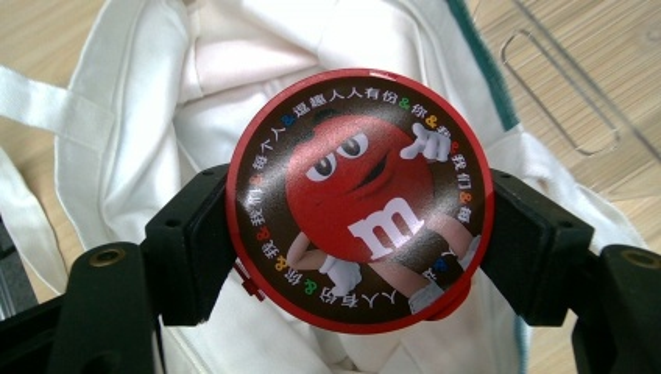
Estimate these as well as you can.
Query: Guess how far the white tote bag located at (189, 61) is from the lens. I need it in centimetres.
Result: About 23.6 centimetres.
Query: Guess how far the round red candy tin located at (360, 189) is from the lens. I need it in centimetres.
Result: About 8.1 centimetres.
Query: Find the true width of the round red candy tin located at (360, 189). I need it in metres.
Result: About 0.064 metres.
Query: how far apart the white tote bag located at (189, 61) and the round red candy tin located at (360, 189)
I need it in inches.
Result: About 8.2 inches.
